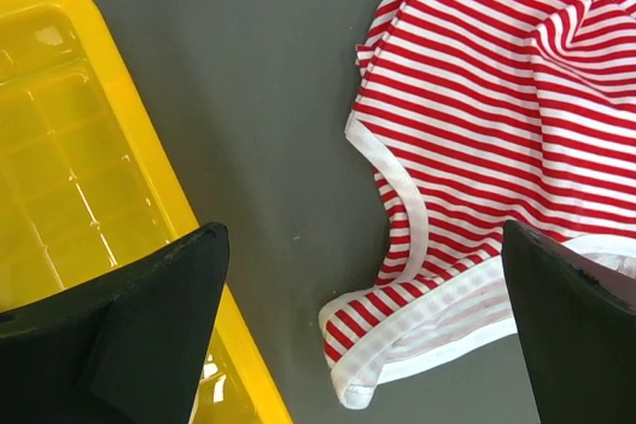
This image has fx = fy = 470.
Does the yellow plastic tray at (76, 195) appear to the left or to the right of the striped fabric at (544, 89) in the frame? Left
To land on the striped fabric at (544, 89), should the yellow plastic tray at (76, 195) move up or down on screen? Up
